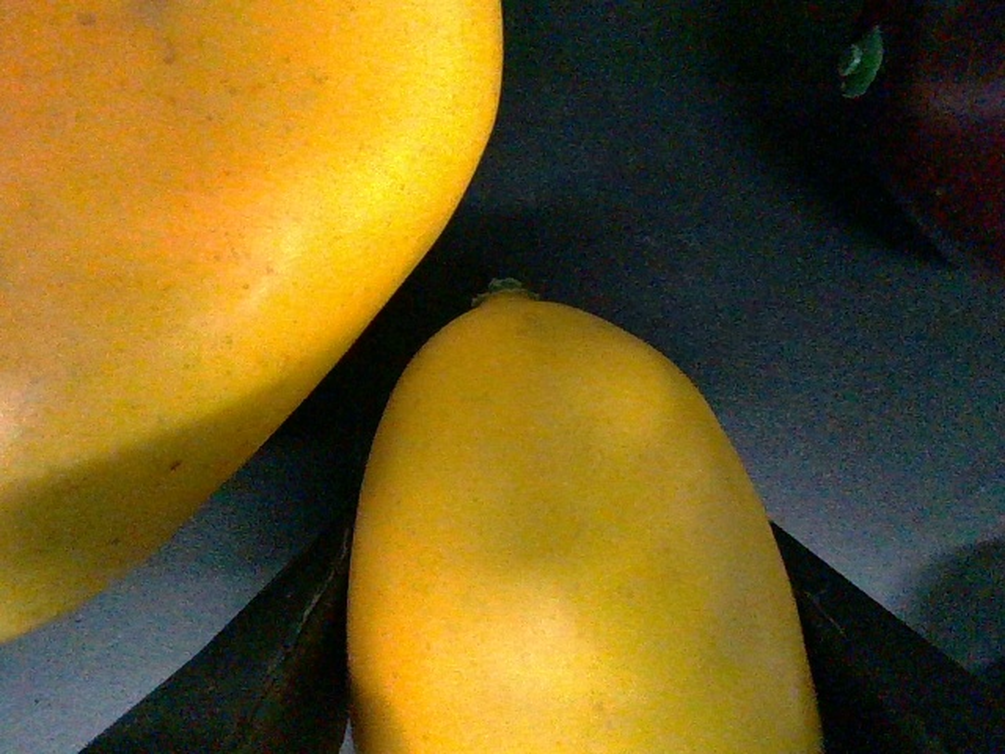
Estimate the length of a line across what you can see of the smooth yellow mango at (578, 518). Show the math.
Real size ≈ 5.0 cm
Opposite edges: (357, 518), (767, 518)
Size in the image = 767 − 357 = 410 px
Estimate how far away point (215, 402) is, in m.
0.064
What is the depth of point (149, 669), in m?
0.105
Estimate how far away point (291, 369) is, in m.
0.068
